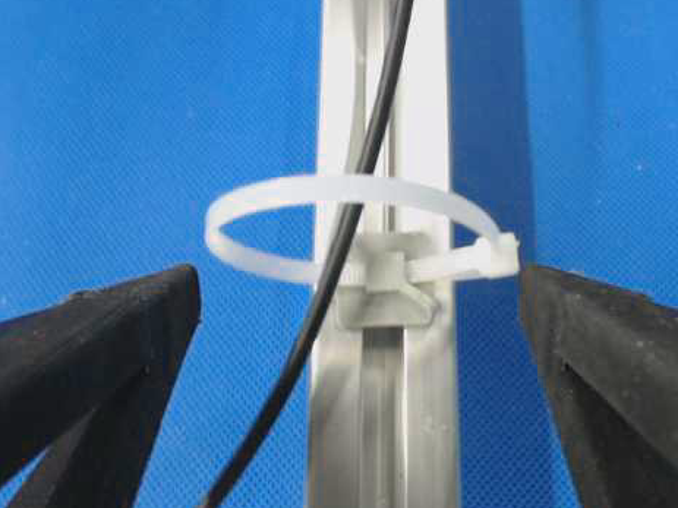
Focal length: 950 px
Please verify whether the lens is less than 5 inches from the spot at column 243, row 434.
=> no
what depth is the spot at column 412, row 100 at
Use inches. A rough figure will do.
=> ~8 inches
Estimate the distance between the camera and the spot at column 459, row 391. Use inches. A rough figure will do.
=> ~8 inches
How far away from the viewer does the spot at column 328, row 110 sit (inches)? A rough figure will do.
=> ~8 inches
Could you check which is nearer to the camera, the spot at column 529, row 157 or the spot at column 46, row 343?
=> the spot at column 46, row 343
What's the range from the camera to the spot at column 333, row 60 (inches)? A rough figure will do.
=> ~9 inches
